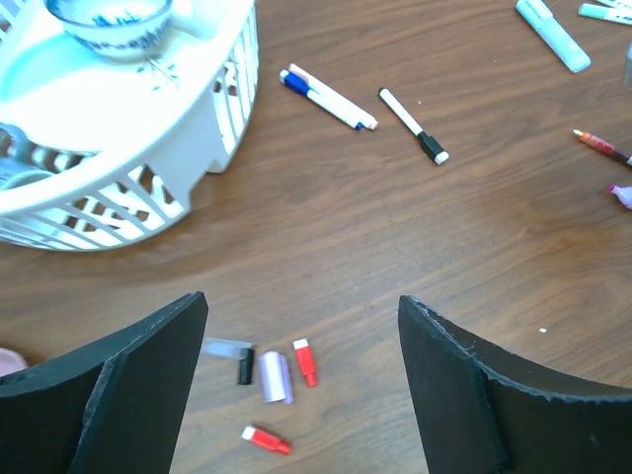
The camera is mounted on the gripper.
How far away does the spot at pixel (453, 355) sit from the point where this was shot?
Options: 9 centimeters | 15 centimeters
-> 9 centimeters
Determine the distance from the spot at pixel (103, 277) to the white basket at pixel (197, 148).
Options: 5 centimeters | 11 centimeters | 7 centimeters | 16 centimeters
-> 16 centimeters
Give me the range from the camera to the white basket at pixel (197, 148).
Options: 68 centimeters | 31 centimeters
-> 31 centimeters
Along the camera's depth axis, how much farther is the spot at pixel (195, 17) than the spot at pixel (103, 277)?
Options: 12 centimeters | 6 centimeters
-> 6 centimeters
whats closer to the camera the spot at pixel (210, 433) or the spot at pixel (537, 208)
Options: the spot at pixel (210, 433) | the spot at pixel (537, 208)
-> the spot at pixel (210, 433)
